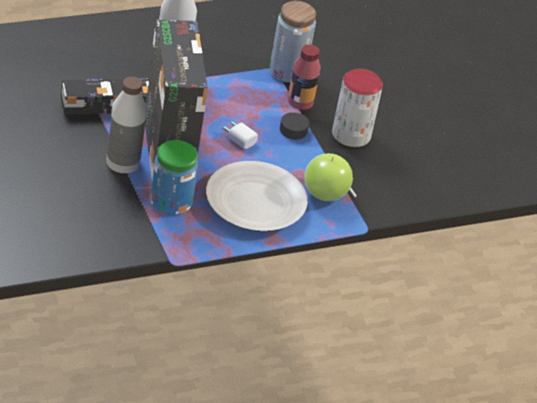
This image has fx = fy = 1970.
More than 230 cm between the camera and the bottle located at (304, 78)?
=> yes
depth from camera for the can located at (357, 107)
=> 323 cm
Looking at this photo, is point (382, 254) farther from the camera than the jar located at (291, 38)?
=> yes
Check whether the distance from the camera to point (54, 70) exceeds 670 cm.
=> no
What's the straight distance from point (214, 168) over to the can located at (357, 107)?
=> 26 cm
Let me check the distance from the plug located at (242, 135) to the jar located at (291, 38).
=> 20 cm
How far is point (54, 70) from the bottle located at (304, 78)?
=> 43 cm
